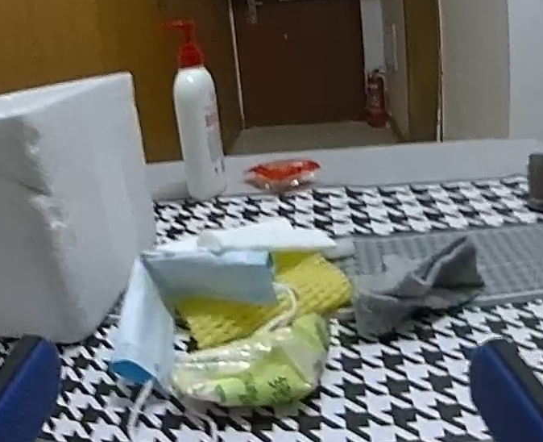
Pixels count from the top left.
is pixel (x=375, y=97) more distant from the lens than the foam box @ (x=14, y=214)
Yep.
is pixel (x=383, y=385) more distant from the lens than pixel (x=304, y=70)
Nope.
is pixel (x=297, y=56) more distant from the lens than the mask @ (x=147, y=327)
Yep.
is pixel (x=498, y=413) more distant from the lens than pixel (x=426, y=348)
Nope.
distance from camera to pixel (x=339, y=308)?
Approximately 33.5 centimetres.
